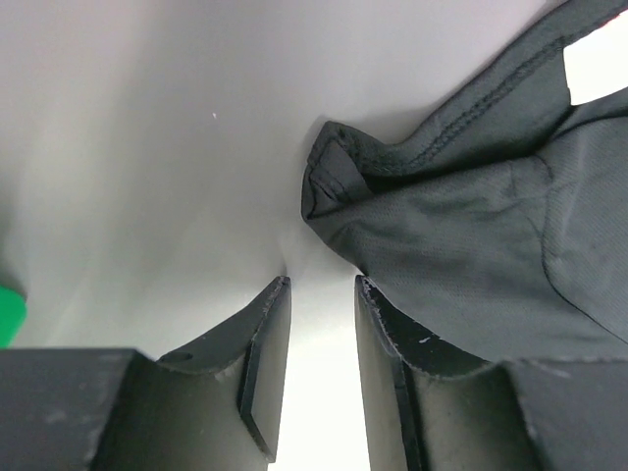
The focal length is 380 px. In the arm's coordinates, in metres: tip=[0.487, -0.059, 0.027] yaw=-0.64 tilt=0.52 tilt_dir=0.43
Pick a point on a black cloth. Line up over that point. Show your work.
Black cloth: pixel (485, 223)
Going straight down, the gripper lands at: (317, 277)
Offset right in the image ≈ 0.066 m
Offset up in the image ≈ 0.020 m
Image right, in the arm's axes = (cos(yaw), sin(yaw)) = (cos(-0.64), sin(-0.64)) = (0.802, -0.597)
Image up, in the arm's axes = (-sin(yaw), cos(yaw)) = (0.597, 0.802)
Move = offset right × image right + offset up × image up = 0.066 × (0.802, -0.597) + 0.020 × (0.597, 0.802) = (0.065, -0.023) m
Target = tip + move = (0.487, -0.059) + (0.065, -0.023) = (0.552, -0.082) m
Length of the move = √(0.065² + (-0.023)²) = 0.069 m
Lined up before moving (within 0.02 m)? 0.069 ≥ 0.02, so no
